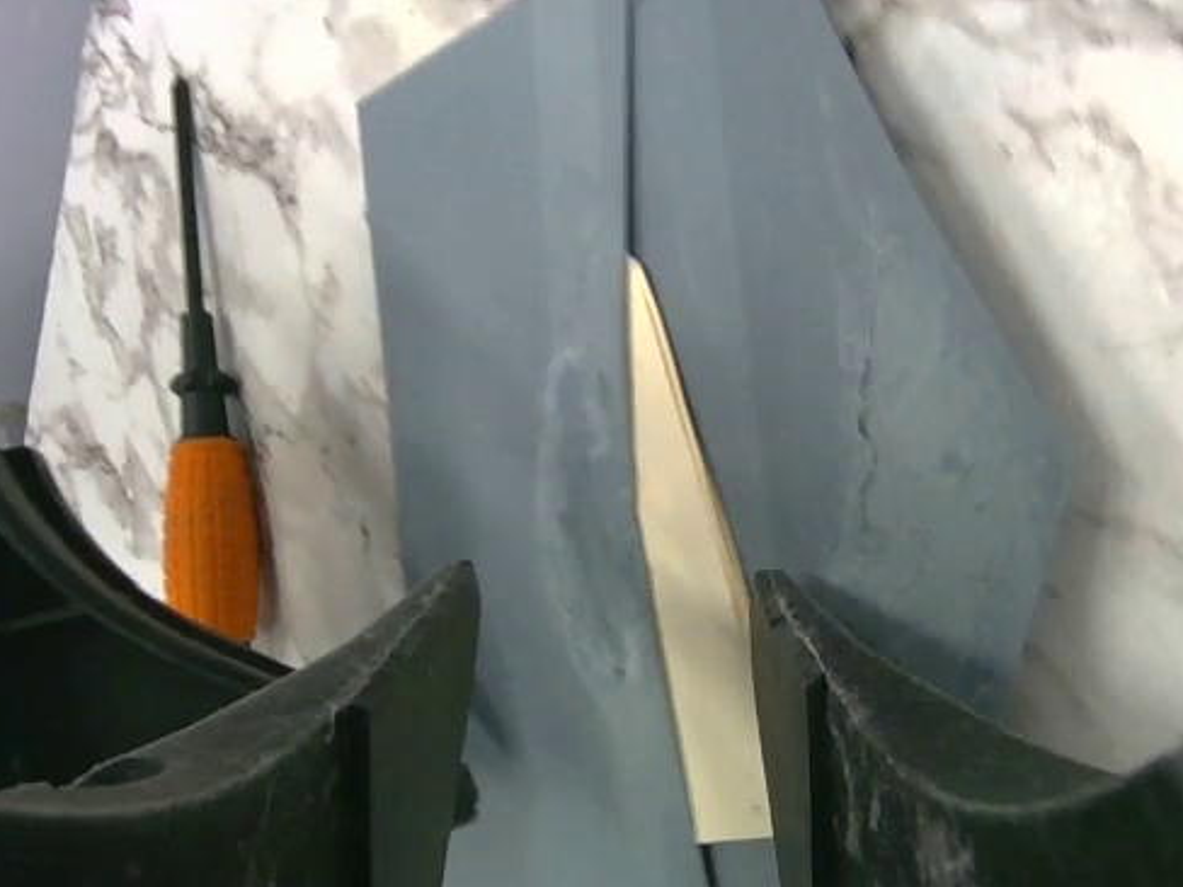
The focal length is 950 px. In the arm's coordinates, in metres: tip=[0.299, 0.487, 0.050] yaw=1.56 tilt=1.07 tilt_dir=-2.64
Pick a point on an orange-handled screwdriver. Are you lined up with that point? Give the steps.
Orange-handled screwdriver: pixel (212, 498)
Going straight down, the gripper lands at: (721, 578)
Gap right in the picture ≈ -0.180 m
Gap up in the picture ≈ 0.014 m
Picture right, in the arm's axes = (cos(yaw), sin(yaw)) = (cos(1.56), sin(1.56)) = (0.011, 1.000)
Picture up, in the arm's axes = (-sin(yaw), cos(yaw)) = (-1.000, 0.011)
Move = gap right × picture right + gap up × picture up = -0.180 × (0.011, 1.000) + 0.014 × (-1.000, 0.011) = (-0.016, -0.180) m
Goal = tip + move = (0.299, 0.487) + (-0.016, -0.180) = (0.283, 0.307) m
Length of the move = √((-0.016)² + (-0.180)²) = 0.181 m
Lined up (within 0.02 m)? 0.181 ≥ 0.02, so no
